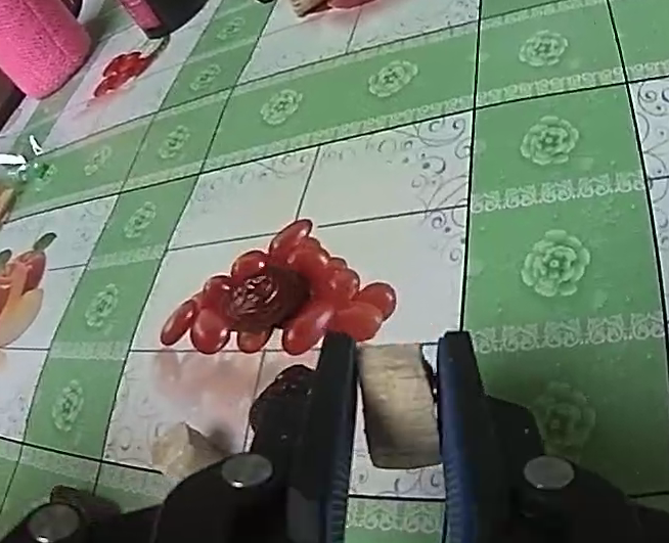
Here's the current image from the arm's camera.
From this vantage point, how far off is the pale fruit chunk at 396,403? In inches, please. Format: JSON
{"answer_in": 4.5}
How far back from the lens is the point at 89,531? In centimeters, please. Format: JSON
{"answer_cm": 7.3}
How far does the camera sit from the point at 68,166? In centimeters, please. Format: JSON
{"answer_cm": 37.5}
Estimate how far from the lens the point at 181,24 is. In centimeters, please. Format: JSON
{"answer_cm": 41.8}
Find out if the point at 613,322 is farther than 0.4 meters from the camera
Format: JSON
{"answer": false}
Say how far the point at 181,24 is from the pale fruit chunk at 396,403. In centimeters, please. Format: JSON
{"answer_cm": 38.3}
